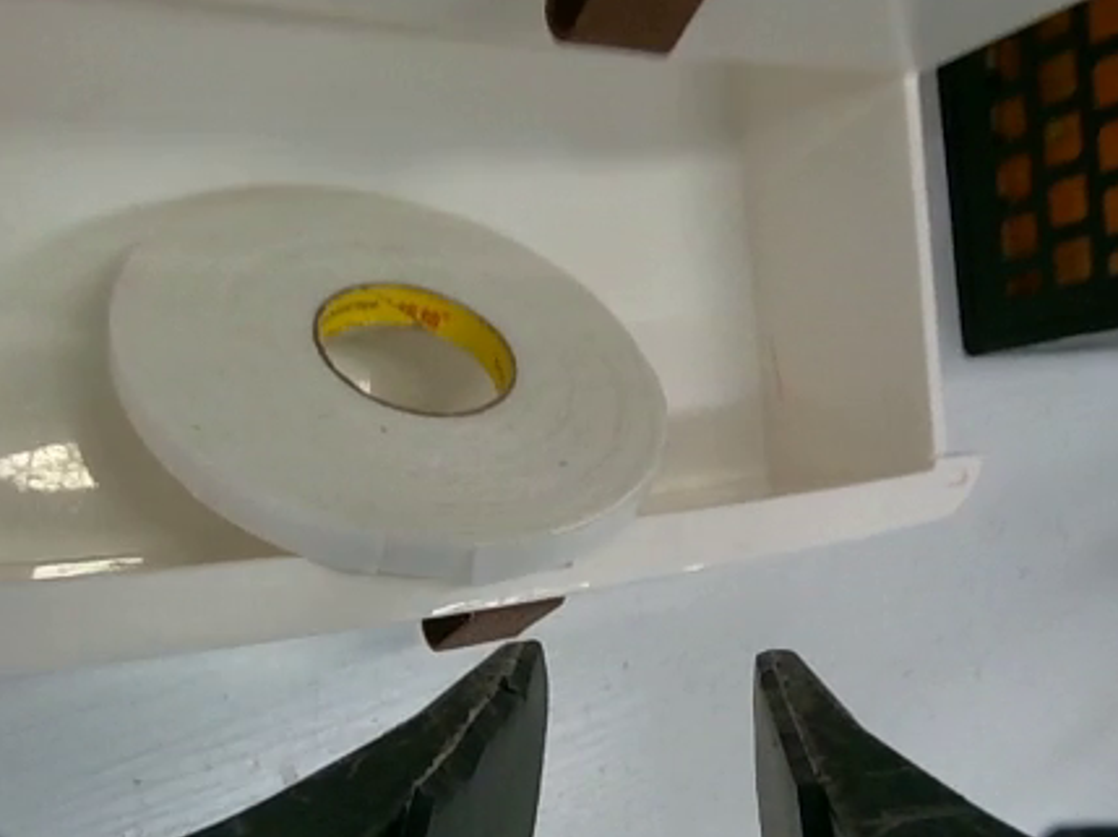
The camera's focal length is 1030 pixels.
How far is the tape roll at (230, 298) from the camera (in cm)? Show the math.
Actual size ≈ 11.2 cm
Edge pixels: (109, 314), (655, 463)
Size in the image = √((655 - 109)² + (463 - 314)²) = 566 px
Depth = focal length × actual size / size in the image = 1030 × 11.2 / 566 = 20.4 cm
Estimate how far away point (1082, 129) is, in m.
0.341
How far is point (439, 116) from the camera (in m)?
0.265
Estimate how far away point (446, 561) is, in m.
0.184
